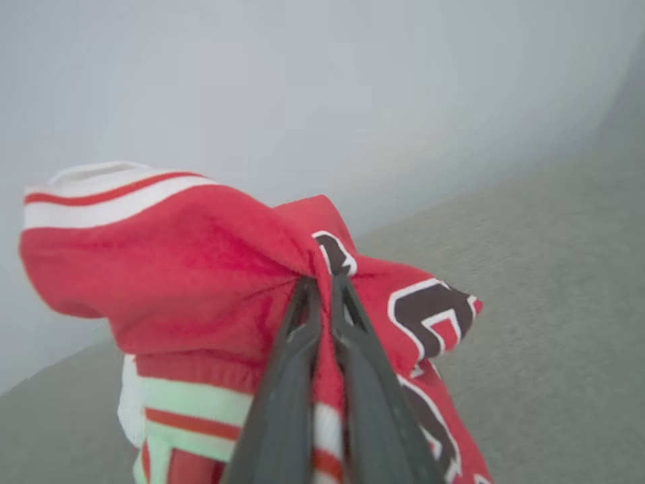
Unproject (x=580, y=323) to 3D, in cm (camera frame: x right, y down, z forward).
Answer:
(20.7, 6.5, 26.1)

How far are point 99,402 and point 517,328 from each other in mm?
356

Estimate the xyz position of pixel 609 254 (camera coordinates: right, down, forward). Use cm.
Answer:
(26.7, 1.2, 29.9)

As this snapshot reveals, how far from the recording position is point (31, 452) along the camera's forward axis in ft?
0.868

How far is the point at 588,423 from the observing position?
21.5 centimetres

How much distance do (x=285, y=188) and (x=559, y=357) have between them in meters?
0.330

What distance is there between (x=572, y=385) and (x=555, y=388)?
13 mm

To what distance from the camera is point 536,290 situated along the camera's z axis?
28.6cm

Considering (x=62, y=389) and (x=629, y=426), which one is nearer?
(x=629, y=426)

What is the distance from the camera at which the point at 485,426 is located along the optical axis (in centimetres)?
22.4

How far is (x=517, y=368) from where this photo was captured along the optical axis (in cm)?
24.6

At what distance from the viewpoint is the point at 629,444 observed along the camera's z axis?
0.667 feet

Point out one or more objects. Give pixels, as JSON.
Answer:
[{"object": "garment", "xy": [201, 268]}]

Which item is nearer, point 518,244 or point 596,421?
point 596,421

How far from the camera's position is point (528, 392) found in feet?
0.766

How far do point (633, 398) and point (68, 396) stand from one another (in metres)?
0.450

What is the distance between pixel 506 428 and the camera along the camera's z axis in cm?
22.2
